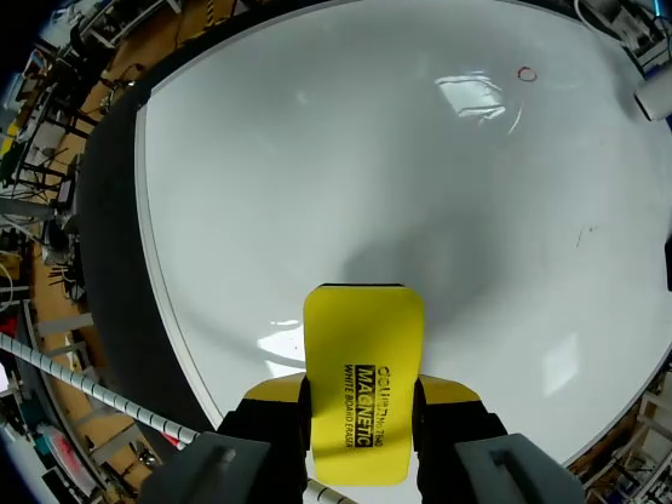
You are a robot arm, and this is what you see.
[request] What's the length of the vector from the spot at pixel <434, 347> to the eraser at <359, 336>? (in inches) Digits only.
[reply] 3.4
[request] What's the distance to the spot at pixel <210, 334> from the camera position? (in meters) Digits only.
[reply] 0.168
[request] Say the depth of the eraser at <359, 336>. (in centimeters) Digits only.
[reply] 9.1
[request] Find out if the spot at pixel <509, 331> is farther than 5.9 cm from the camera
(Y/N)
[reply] Y
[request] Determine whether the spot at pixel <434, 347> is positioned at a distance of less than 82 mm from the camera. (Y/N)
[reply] N
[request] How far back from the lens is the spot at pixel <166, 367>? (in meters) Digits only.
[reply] 0.175
